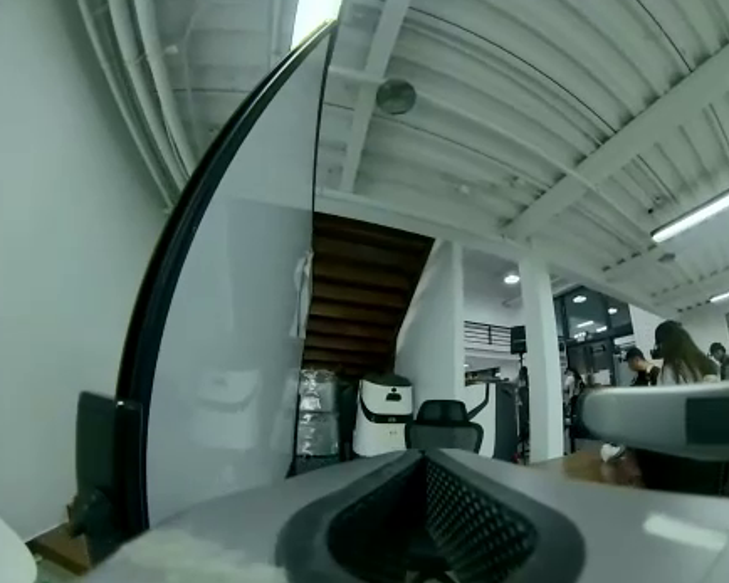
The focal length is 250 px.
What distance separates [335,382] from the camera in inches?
94.70

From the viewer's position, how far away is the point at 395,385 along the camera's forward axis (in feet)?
7.76

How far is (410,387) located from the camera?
2.42 metres

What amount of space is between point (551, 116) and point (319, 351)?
327.1 centimetres

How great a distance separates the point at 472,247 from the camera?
2340mm

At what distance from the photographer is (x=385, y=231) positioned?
2.48 m

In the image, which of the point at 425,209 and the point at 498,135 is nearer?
the point at 498,135

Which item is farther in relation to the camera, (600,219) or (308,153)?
(600,219)

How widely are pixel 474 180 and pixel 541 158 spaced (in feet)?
1.86

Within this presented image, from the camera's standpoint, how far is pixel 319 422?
2.22 m

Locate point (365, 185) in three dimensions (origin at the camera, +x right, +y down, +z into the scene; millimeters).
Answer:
(-9, -884, 2073)

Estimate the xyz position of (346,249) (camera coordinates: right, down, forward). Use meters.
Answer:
(-0.184, -0.430, 2.616)

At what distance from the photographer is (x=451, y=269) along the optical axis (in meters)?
2.26

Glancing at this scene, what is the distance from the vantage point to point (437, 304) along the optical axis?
2.38 m

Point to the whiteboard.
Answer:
[232, 323]

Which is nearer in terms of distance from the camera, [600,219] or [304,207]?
[304,207]

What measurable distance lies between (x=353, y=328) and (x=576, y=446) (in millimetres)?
2861

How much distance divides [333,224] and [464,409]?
193.2 centimetres
